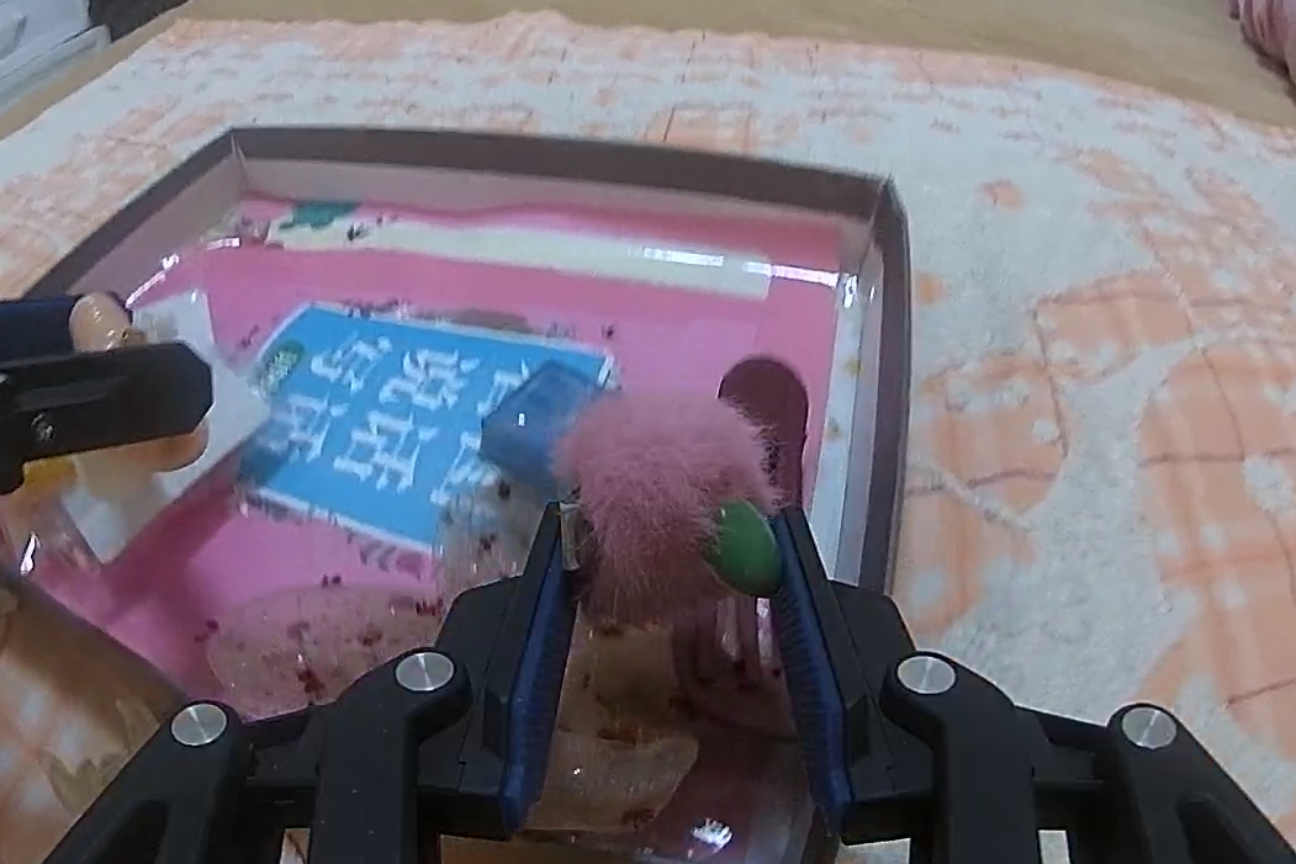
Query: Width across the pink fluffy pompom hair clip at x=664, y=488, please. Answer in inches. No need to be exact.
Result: 1 in
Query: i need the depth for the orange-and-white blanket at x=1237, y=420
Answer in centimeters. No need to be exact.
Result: 21 cm
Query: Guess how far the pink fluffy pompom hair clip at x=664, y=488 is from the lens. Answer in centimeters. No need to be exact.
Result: 10 cm
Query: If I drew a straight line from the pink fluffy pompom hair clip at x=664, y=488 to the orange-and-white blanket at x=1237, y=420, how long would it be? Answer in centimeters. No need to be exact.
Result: 22 cm
